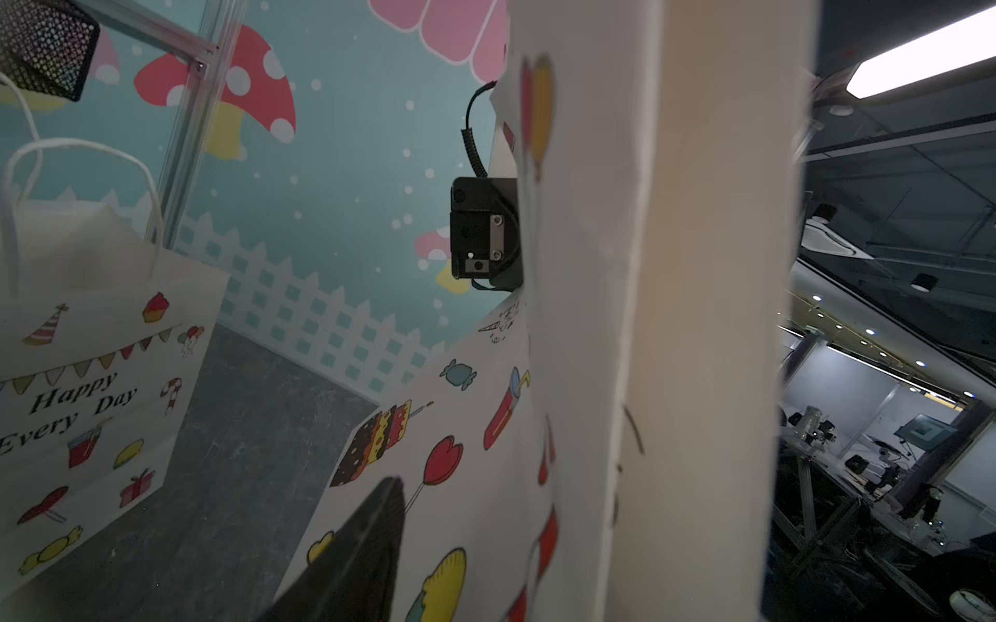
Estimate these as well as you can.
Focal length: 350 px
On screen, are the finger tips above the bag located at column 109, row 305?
No.
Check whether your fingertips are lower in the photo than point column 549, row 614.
No.
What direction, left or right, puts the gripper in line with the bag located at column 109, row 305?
Hmm, left.
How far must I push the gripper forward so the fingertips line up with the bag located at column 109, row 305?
About 170 millimetres, forward only.
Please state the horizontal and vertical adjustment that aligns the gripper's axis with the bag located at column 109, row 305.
Shift 296 millimetres to the left and 32 millimetres down.
